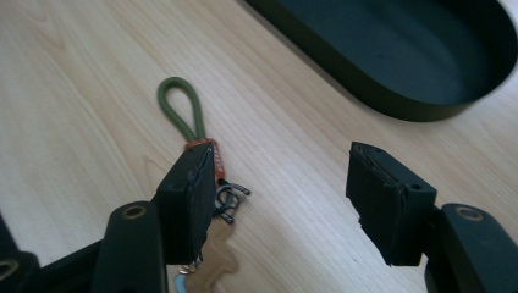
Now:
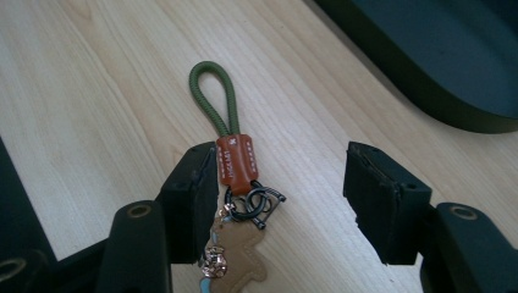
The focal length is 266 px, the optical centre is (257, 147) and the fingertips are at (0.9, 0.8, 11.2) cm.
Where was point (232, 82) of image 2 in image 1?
[198, 94]
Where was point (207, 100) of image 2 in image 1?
[174, 112]
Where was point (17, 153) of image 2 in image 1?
out of view
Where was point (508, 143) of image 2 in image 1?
[444, 129]
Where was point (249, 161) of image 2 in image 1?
[216, 162]
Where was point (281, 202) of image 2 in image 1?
[247, 196]
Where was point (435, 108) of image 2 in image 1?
[380, 104]
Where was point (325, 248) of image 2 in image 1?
[292, 236]
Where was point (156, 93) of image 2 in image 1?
[128, 109]
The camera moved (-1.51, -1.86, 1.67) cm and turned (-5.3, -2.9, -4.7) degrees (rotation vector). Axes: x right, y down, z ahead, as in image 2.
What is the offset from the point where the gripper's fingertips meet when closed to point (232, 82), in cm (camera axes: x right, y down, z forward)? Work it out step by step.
Same point in image 1: (198, 94)
Lens distortion: small
Without the rotation = (198, 94) rotated by (5.3, 2.9, 4.7) degrees = (216, 64)
Shift in y = 64 − 82 = -18 px
Pixels from centre = 64 − 147 = -83 px
Depth = (focal length × move down − pixels from centre × move ahead) ÷ shift = (266 × (-1.86) − (-83) × 1.67) ÷ (-18) = (-494.76 − (-138.61)) ÷ (-18) = -356.15 ÷ (-18) = 19.8 cm
Right of the camera = (x − centre x) × depth ÷ focal length = (232 − 257) × 19.8 ÷ 266 = -1.9 cm
Down from the camera = (y − centre y) × depth ÷ focal length = (82 − 147) × 19.8 ÷ 266 = -4.8 cm
Offset = (right, down, depth) − fingertips = (-1.9, -4.8, 19.8) − (0.9, 0.8, 11.2) = (-2.8, -5.6, 8.6) cm
Between the fingers? no
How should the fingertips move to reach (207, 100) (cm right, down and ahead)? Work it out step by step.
Same point in image 1: (174, 112)
Lens distortion: small
Without the rotation = (174, 112) rotated by (5.3, 2.9, 4.7) degrees = (191, 81)
Shift in y = 81 − 100 = -19 px
Pixels from centre = 81 − 147 = -66 px
Depth = (focal length × move down − pixels from centre × move ahead) ÷ shift = (266 × (-1.86) − (-66) × 1.67) ÷ (-19) = (-494.76 − (-110.22)) ÷ (-19) = -384.54 ÷ (-19) = 20.2 cm
Right of the camera = (x − centre x) × depth ÷ focal length = (207 − 257) × 20.2 ÷ 266 = -3.8 cm
Down from the camera = (y − centre y) × depth ÷ focal length = (100 − 147) × 20.2 ÷ 266 = -3.6 cm
Offset = (right, down, depth) − fingertips = (-3.8, -3.6, 20.2) − (0.9, 0.8, 11.2) = (-4.7, -4.4, 9.0) cm
Between the fingers? no
